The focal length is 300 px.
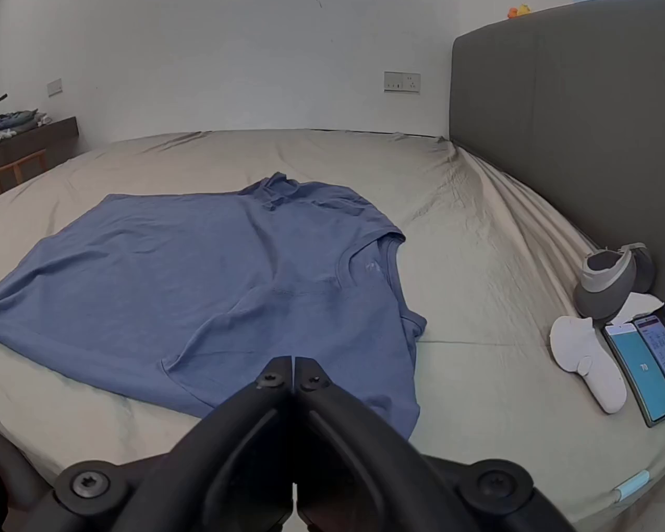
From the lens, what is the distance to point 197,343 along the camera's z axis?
0.262 m

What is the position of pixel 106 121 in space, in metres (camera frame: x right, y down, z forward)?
(-1.344, -0.849, 1.274)

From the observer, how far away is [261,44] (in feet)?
3.612

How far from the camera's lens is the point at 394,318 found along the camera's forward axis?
307mm

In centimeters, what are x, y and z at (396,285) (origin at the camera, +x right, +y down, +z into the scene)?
(8.1, 2.5, 37.0)

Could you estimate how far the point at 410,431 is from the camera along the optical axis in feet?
0.689

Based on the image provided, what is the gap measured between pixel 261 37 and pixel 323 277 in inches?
52.04

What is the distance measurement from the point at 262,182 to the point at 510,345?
1.739ft

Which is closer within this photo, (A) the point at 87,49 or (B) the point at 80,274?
(B) the point at 80,274

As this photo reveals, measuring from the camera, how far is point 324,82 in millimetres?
1213

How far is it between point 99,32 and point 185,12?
0.606 meters

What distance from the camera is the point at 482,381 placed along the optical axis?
0.836ft

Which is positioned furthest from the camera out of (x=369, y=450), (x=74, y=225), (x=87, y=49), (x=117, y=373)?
(x=87, y=49)

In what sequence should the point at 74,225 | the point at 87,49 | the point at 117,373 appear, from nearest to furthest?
1. the point at 117,373
2. the point at 74,225
3. the point at 87,49

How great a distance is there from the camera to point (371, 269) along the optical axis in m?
0.391

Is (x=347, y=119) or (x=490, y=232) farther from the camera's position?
(x=347, y=119)

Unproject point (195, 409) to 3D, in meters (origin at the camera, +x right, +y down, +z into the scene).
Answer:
(-0.111, 0.125, 0.216)

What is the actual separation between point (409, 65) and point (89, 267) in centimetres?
144.1

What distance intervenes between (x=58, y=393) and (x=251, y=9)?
5.114ft

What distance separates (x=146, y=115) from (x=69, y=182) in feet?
2.490

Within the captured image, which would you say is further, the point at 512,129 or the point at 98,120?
the point at 98,120

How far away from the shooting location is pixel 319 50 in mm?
1124

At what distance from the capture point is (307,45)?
1109 millimetres
